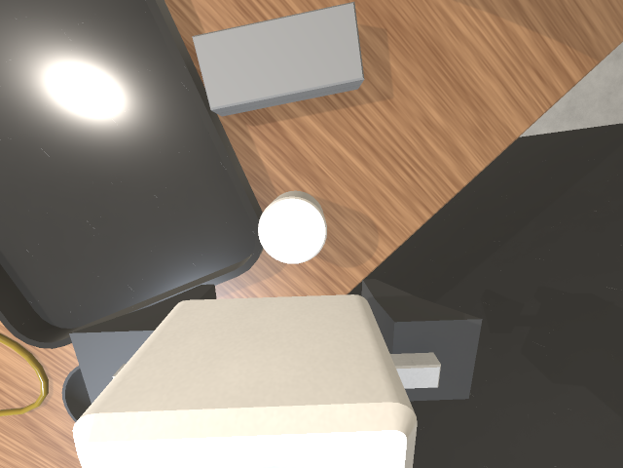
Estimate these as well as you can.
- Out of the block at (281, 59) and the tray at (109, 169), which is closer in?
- The block is closest.
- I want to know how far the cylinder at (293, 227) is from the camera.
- Approximately 21.8 centimeters.
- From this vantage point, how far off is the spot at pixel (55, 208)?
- About 26.3 centimeters from the camera.
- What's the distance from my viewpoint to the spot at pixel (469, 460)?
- Roughly 30.7 centimeters from the viewpoint.
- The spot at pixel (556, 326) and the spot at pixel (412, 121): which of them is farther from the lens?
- The spot at pixel (556, 326) is the more distant one.
